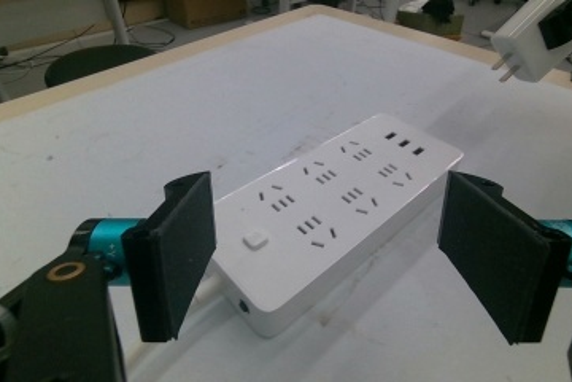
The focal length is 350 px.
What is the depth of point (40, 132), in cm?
32.8
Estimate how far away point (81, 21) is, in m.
1.603
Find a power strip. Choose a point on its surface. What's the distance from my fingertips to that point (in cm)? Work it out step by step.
Where the fingertips would meet: at (328, 210), depth: about 11.2 cm
Power strip: at (310, 218), depth: about 22.4 cm
Forward = object depth - fingertip depth = 22.4 - 11.2 = 11.2 cm
Right of the fingertips: about -0.1 cm
Down from the fingertips: about 1.2 cm
Total distance = sqrt(forward^2 + right^2 + down^2) = sqrt(11.2^2 + (-0.1)^2 + 1.2^2) = 11.3 cm
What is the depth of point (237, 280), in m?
0.185
